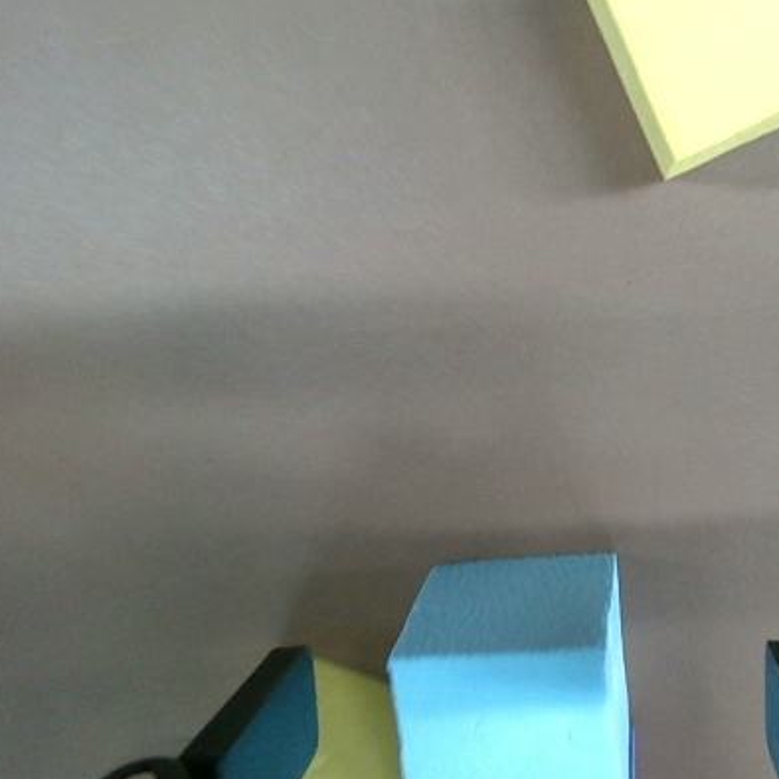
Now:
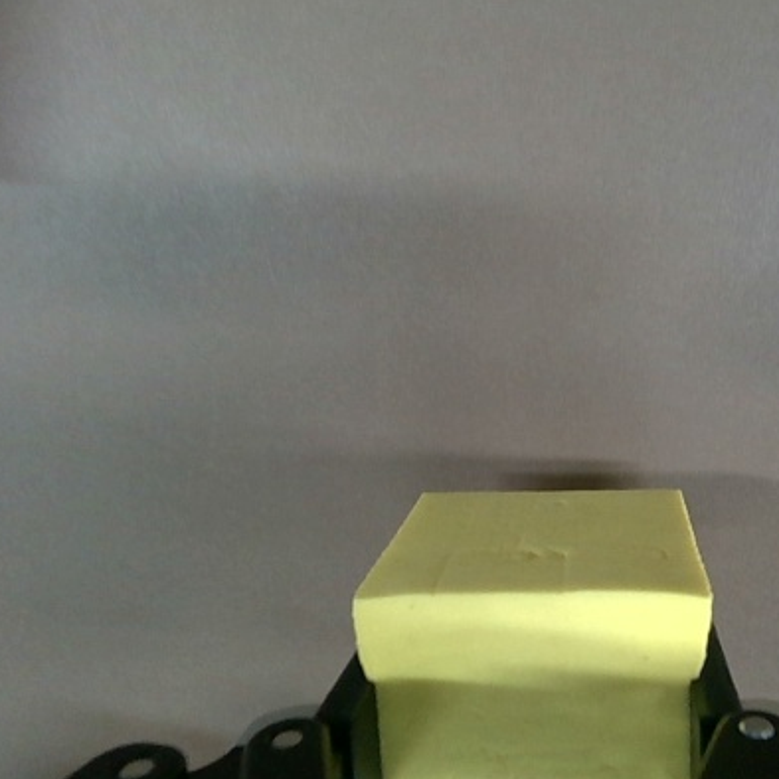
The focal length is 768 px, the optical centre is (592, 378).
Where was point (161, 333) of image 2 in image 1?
[208, 21]
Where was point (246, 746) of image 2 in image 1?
on the gripper
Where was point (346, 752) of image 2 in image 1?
on the gripper
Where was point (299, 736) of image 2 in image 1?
on the gripper
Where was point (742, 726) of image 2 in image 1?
on the gripper
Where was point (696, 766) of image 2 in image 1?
on the gripper
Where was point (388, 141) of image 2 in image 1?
out of view
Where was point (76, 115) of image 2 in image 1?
out of view
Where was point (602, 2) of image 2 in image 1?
out of view
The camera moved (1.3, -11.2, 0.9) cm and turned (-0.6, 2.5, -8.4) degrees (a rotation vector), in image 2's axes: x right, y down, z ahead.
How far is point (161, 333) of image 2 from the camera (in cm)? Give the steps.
Match in image 1: (208, 21)
Lens distortion: small
Corrected for the turn = (208, 21) rotated by (0.6, -2.5, 8.4) degrees = (222, -53)
Shift in y = -53 − 333 = -386 px
Pixels from centre = -53 − 378 = -431 px
Depth = (focal length × move down − pixels from centre × move ahead) / shift = (768 × (-11.2) − (-431) × 0.9) / (-386) = (-8601.6 − (-387.9)) / (-386) = -8213.7 / (-386) = 21.3 cm
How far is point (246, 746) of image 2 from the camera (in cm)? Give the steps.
Match in image 1: it moves with the camera, so can't triangulate
Estimated depth ≈ 11.2 cm
